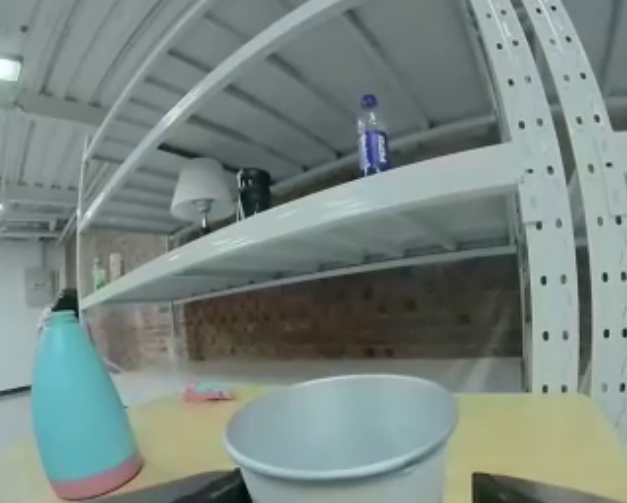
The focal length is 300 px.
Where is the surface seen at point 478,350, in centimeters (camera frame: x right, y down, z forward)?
(52.8, 30.0, 82.8)

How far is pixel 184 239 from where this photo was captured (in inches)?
75.79

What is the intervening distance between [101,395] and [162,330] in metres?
2.163

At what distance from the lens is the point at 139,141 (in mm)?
1547

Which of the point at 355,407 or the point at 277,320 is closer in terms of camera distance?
the point at 355,407

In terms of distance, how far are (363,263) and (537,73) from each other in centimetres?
82.9

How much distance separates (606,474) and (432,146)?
42.32 inches

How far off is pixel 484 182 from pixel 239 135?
0.865 metres

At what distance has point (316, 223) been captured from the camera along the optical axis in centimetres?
45.3

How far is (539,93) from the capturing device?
28.0 centimetres

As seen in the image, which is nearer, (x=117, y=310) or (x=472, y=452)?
(x=472, y=452)

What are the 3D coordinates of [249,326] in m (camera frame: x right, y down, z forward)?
(-0.338, 0.377, 1.511)

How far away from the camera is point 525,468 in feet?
0.426

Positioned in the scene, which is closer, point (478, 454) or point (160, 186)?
point (478, 454)

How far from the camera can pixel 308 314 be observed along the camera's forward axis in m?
1.276

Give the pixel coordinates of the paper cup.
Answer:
(340,500)

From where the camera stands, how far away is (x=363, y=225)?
0.470m

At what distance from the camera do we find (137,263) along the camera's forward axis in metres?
2.447
